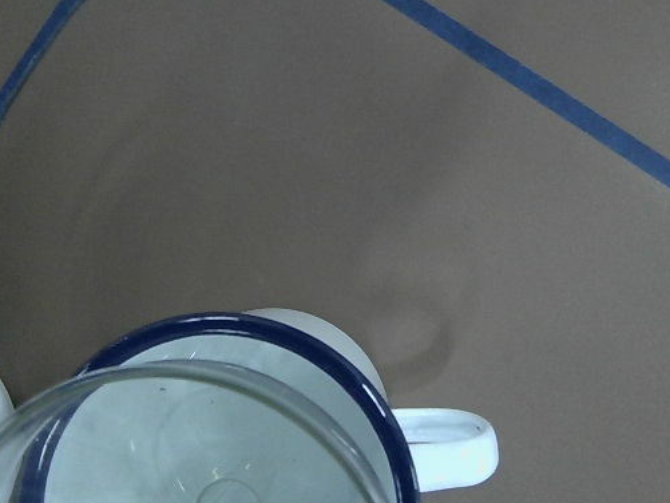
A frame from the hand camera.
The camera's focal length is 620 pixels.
From the camera's viewpoint, is the spot at pixel (x=369, y=83) closer in than the spot at pixel (x=163, y=463)? (Y/N) N.
